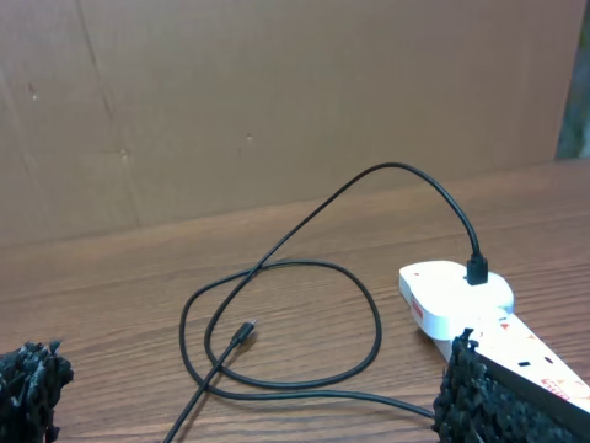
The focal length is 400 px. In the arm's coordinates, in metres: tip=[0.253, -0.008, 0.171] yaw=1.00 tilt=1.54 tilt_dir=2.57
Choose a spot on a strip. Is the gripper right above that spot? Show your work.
Strip: pixel (478, 313)
Going straight down, the gripper lands: below the image
Error right in the image ~ 0.142 m
Error up in the image ~ 0.158 m
Image right, in the arm's axes = (cos(yaw), sin(yaw)) = (cos(1.00), sin(1.00)) = (0.540, 0.841)
Image up, in the arm's axes = (-sin(yaw), cos(yaw)) = (-0.841, 0.540)
Move = error right * image right + error up * image up = 0.142 * (0.540, 0.841) + 0.158 * (-0.841, 0.540) = (-0.056, 0.205) m
Target = tip + move = (0.253, -0.008) + (-0.056, 0.205) = (0.197, 0.197) m
Distance to move = sqrt((-0.056)**2 + 0.205**2) = 0.213 m
Lined up (within 0.02 m)? 0.213 >= 0.02, so no
